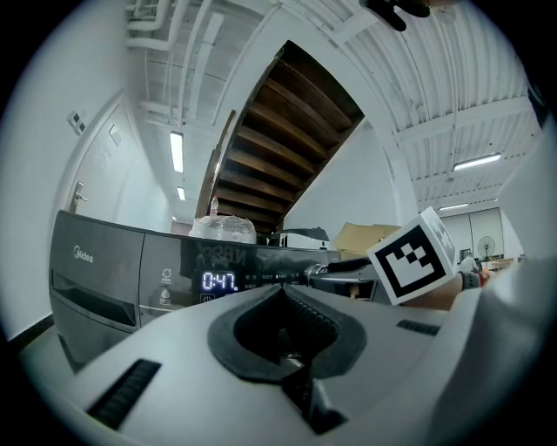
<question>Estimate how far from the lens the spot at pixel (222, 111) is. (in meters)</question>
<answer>1.2 m</answer>
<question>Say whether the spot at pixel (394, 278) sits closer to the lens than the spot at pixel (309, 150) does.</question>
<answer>yes</answer>
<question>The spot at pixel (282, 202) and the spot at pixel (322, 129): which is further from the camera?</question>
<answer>the spot at pixel (282, 202)</answer>
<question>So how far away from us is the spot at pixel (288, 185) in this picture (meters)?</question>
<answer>2.0 m</answer>
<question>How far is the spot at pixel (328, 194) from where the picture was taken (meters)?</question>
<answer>1.7 m</answer>
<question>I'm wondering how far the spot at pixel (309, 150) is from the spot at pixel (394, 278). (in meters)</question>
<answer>1.8 m</answer>
